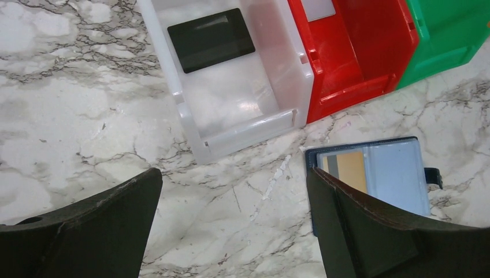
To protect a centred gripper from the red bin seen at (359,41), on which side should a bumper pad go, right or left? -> right
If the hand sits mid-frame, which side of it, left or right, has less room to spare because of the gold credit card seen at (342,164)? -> right
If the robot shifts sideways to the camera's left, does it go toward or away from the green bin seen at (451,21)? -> away from
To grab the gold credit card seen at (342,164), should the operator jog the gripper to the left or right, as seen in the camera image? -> right
